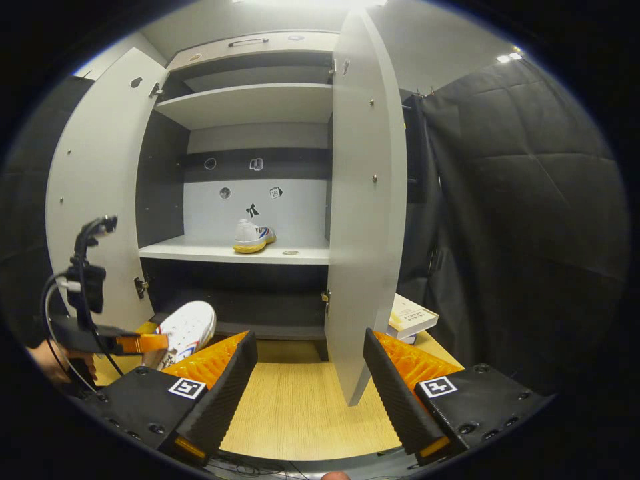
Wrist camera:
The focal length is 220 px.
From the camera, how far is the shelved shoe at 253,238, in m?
The camera is 0.413 m from the shelved shoe at 253,238.
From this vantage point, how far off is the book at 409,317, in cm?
Around 58.2 cm.
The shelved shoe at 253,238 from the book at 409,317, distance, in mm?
Looks like 525 mm.
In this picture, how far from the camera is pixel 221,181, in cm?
I'd estimate 60.1 cm.
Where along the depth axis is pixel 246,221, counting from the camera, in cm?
Estimated at 40.7 cm.
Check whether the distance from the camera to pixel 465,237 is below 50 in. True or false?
True.
